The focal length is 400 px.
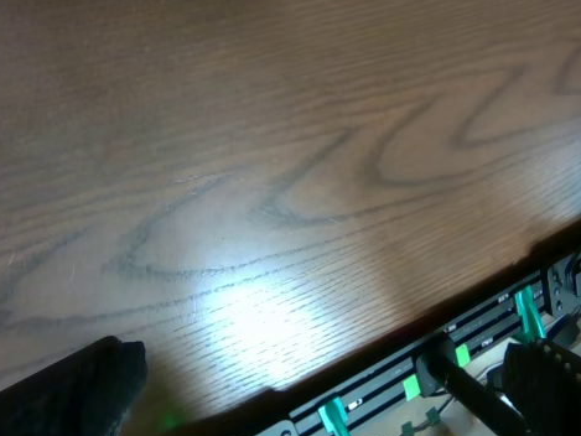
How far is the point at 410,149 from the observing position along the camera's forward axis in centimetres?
35.4

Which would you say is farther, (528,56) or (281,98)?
(528,56)

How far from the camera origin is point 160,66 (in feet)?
0.929

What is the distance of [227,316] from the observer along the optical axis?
333mm

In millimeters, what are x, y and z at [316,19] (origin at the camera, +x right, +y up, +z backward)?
(20, 153, -308)

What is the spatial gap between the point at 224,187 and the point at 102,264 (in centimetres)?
10.2

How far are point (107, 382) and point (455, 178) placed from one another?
0.355 metres

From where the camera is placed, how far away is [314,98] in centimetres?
31.9

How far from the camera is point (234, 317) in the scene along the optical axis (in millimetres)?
335

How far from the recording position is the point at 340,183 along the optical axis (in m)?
0.340

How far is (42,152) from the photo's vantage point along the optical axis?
27.3cm

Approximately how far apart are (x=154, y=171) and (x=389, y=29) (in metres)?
0.219

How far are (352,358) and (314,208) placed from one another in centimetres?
15.3

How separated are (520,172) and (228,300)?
319 millimetres

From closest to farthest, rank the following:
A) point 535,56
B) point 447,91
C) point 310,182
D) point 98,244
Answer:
point 98,244
point 310,182
point 447,91
point 535,56

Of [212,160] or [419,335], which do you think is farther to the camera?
[419,335]

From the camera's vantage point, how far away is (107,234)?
294 mm

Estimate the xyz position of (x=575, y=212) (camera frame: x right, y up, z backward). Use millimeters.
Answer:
(331, 6, -436)

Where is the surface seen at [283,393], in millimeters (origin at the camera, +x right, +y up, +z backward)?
(-6, -158, -364)

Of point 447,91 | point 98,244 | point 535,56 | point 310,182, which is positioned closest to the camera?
point 98,244

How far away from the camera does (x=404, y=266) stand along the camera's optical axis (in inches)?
14.84

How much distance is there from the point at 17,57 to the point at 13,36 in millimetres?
12

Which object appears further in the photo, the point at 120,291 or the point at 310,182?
the point at 310,182
